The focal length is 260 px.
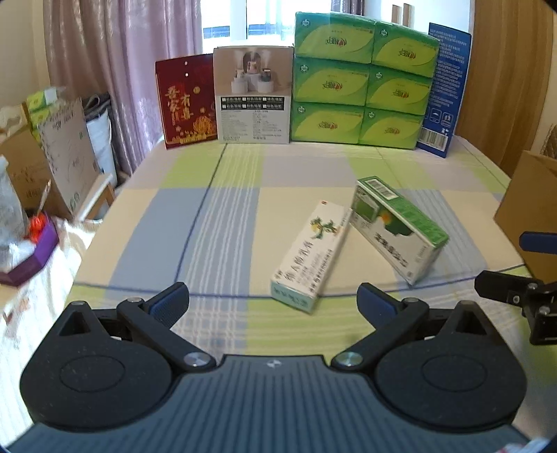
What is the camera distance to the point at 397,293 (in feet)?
0.74

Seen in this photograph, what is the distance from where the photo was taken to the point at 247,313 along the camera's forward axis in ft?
0.70

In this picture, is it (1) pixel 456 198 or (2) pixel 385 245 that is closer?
(2) pixel 385 245

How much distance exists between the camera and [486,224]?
0.30m

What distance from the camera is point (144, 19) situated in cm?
89.5

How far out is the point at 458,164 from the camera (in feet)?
1.45

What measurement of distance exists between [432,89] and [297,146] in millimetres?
308

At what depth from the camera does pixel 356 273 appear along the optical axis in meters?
0.25

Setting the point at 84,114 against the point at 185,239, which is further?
the point at 84,114

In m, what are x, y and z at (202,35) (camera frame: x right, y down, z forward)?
(-0.352, -0.923, 1.014)

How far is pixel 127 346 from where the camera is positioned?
0.06 metres

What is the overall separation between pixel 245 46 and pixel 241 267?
33.8cm

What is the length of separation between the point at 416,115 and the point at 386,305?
1.516 feet

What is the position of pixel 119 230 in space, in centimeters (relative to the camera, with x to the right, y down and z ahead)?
(-19.2, 1.1, 28.5)

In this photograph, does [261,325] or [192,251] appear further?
[192,251]

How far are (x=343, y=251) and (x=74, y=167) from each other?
3.480ft

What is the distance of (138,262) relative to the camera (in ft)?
0.82

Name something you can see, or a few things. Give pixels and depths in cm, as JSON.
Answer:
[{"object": "white ointment box", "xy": [308, 254], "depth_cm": 22.9}, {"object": "green medicine box", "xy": [397, 227], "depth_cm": 23.2}, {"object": "red card box", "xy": [186, 101], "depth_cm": 39.6}, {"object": "white humidifier box", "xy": [253, 93], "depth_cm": 39.9}, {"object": "checked tablecloth", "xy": [216, 216], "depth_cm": 30.9}, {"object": "blue box", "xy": [444, 87], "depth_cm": 37.9}]
